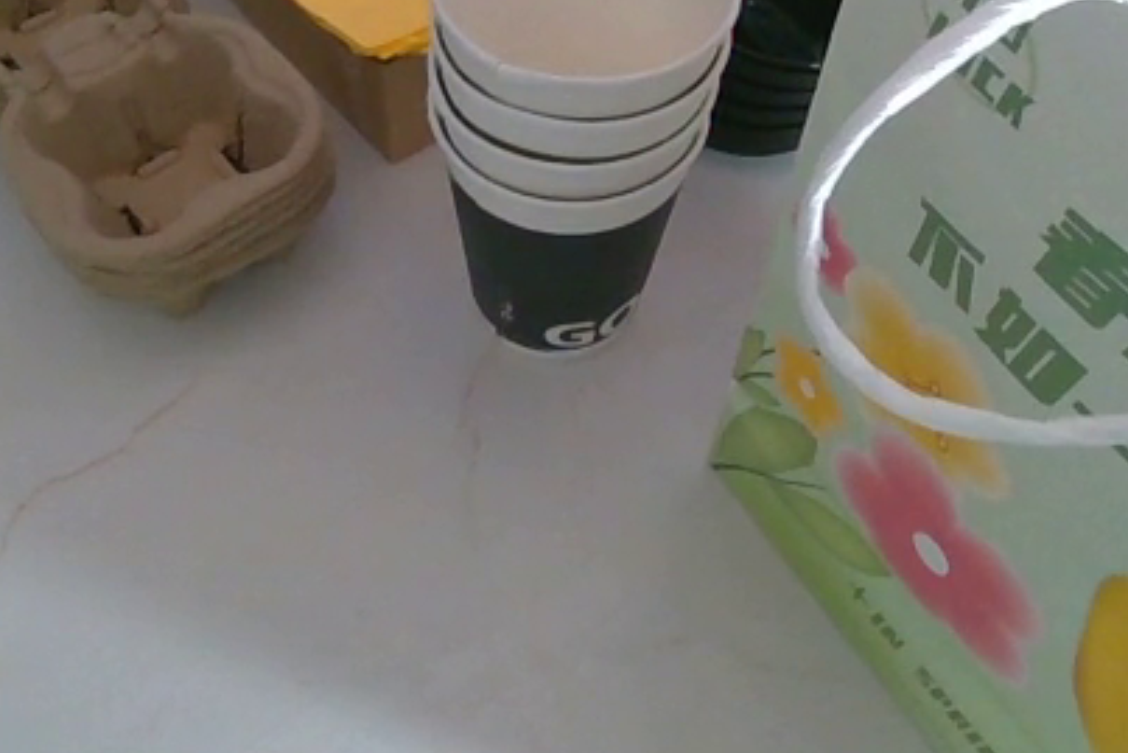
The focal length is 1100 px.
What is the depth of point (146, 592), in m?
0.36
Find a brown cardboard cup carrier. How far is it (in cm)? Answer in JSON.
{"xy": [160, 144], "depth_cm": 43.6}
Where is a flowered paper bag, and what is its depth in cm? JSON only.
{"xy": [1101, 250], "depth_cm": 18.0}
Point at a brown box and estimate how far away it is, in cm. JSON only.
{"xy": [379, 96], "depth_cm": 44.2}
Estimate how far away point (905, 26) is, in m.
0.20
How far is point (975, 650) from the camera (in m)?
0.28
